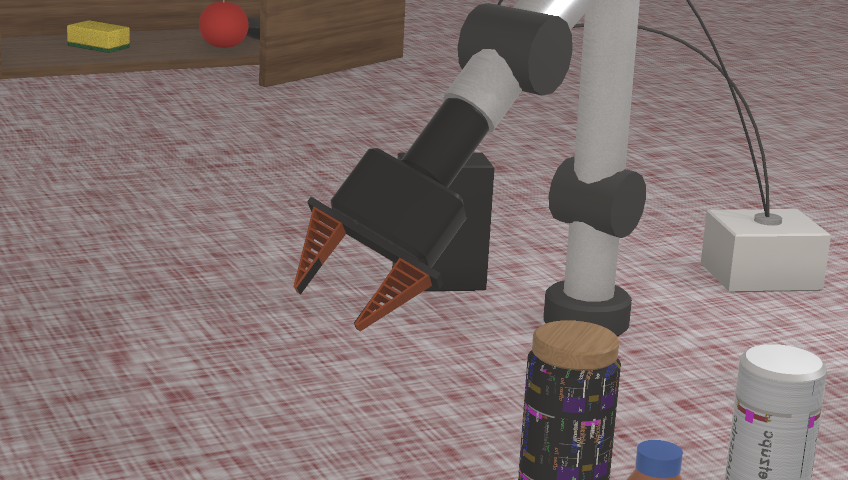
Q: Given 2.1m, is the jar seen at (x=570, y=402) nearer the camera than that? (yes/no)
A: yes
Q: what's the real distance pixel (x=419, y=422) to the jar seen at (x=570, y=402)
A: about 0.23m
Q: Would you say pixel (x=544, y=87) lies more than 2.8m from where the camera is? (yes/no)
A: no
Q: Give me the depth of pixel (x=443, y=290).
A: about 1.65m
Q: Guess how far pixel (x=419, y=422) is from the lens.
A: about 1.35m
